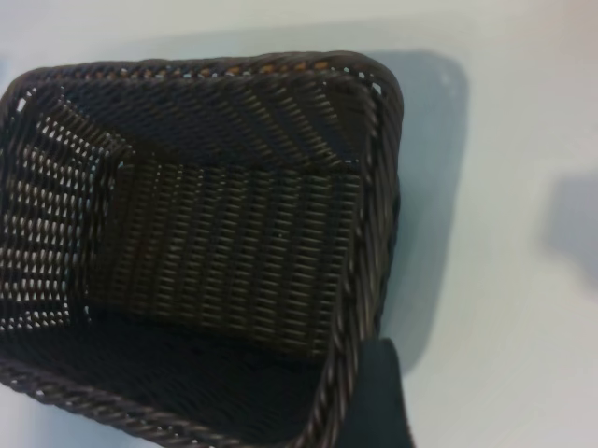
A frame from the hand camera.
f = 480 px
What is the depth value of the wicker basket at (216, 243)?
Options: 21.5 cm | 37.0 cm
37.0 cm

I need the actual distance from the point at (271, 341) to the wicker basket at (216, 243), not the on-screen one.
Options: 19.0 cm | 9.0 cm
9.0 cm

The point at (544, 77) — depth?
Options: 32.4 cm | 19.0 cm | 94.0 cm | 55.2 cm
32.4 cm

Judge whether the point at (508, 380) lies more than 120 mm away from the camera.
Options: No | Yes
Yes

